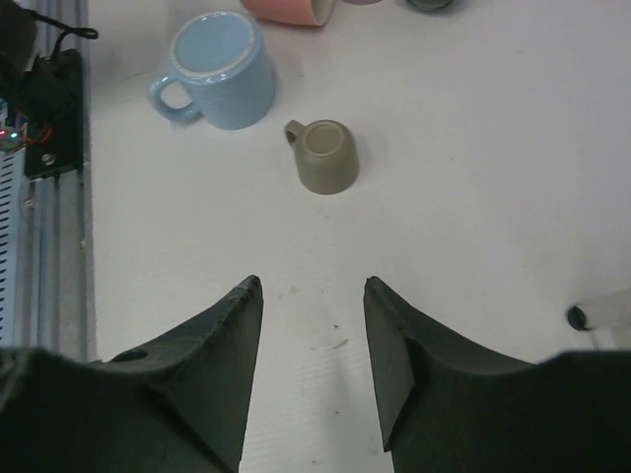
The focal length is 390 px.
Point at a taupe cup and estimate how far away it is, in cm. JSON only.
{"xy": [325, 152], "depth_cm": 36.2}
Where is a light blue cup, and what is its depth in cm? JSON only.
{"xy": [218, 56], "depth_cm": 39.0}
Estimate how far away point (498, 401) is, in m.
0.048
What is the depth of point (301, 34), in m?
0.493
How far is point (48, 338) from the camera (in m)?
0.384
